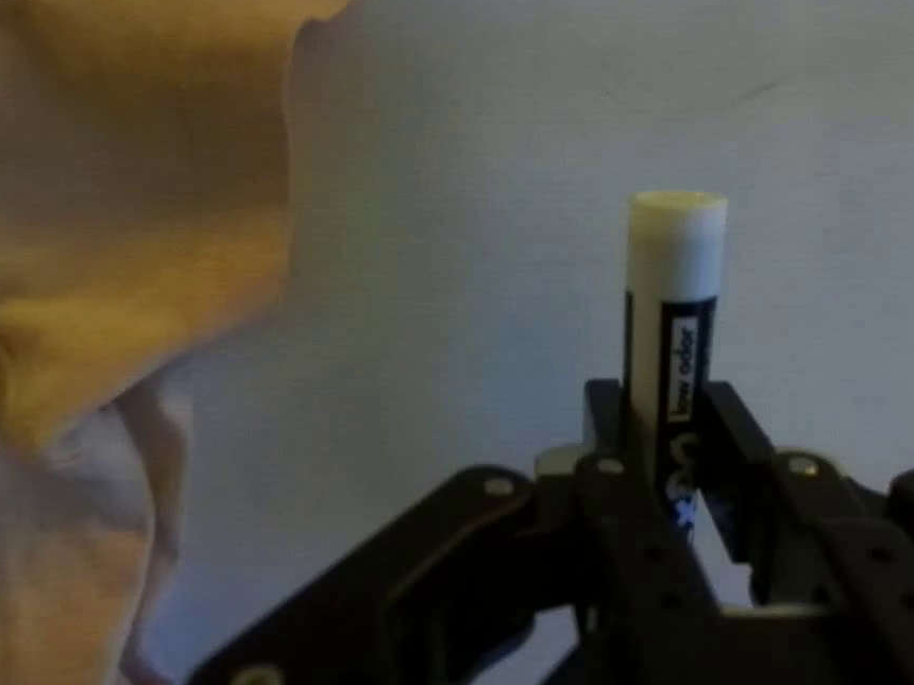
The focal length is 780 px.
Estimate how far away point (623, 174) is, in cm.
19.5
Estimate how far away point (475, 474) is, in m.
0.121
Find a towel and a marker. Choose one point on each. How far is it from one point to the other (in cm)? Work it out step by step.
Towel: at (65, 217), depth ≈ 18.3 cm
Marker: at (674, 268), depth ≈ 14.8 cm
Offset across the image ≈ 13.6 cm
Depth offset = 18.3 - 14.8 = 3.5 cm
Total distance = √(offset across the image² + depth offset²) = √(13.6² + 3.5²) = 14.0 cm
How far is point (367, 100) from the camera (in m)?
0.183
